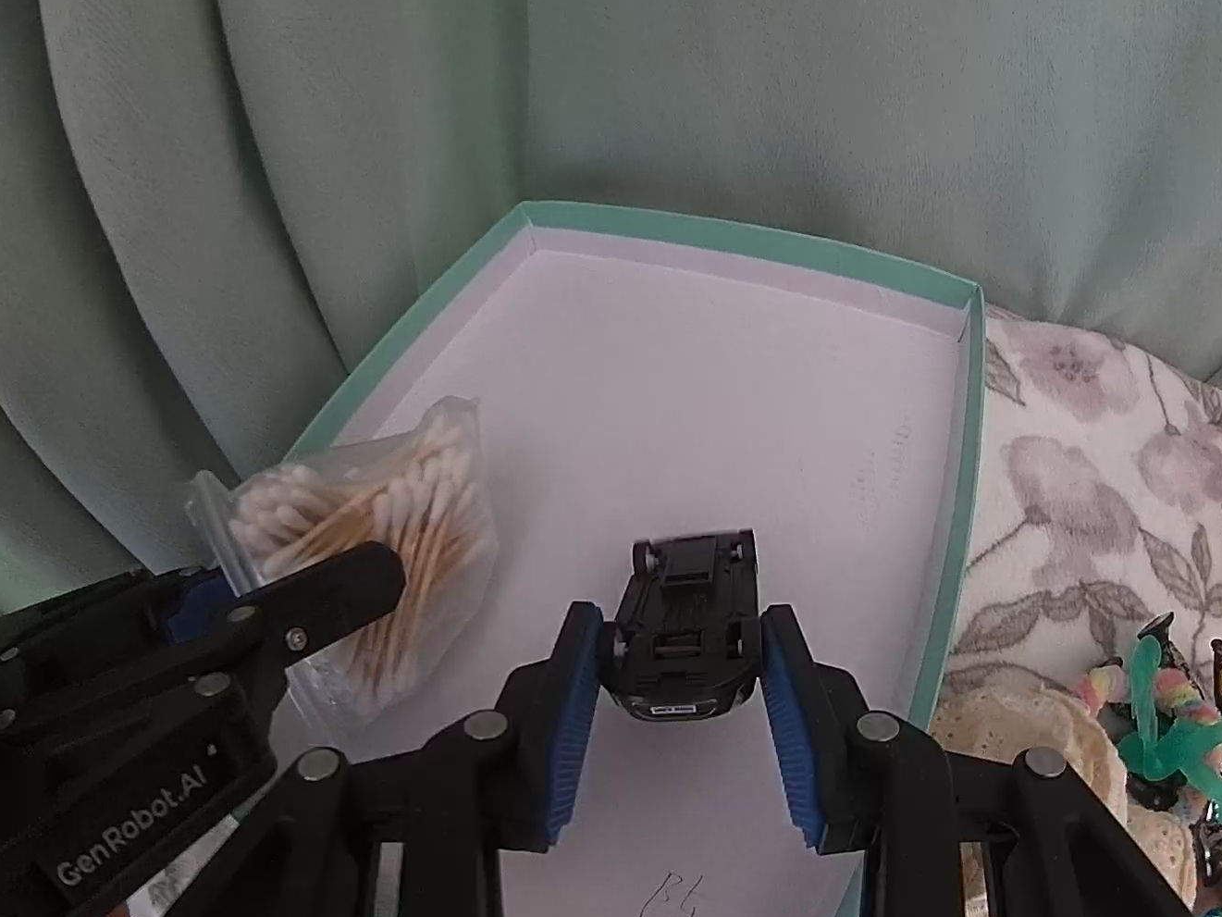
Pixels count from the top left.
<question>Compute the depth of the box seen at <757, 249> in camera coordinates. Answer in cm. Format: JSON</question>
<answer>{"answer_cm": 25.1}</answer>
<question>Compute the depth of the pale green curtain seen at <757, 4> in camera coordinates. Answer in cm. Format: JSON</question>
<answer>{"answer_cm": 16.8}</answer>
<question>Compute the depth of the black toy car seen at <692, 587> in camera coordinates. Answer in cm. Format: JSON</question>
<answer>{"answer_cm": 12.6}</answer>
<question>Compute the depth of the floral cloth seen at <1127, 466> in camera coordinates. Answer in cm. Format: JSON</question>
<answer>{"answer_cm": 18.6}</answer>
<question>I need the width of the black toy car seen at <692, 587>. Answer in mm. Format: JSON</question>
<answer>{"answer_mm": 32}</answer>
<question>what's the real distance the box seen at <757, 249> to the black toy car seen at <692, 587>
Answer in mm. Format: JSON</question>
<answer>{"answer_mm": 183}</answer>
